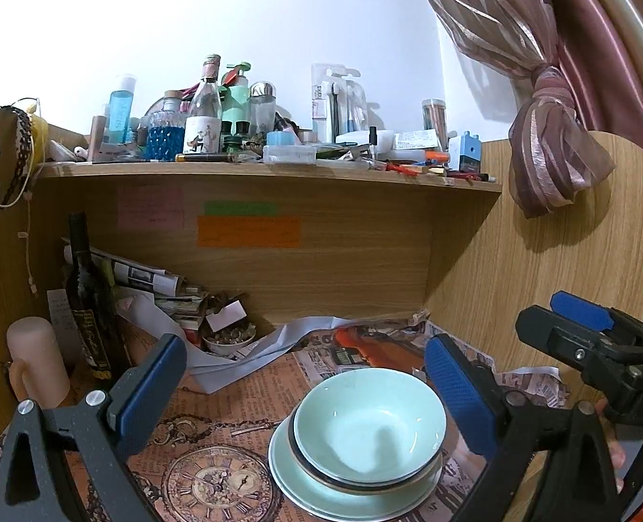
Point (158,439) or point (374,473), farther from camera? point (158,439)
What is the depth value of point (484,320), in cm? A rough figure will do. approx. 49 centimetres
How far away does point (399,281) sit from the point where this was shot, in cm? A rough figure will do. approx. 68 centimetres
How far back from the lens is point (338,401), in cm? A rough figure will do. approx. 30 centimetres
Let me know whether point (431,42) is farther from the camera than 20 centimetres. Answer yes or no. yes
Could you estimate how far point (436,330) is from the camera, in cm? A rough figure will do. approx. 64 centimetres
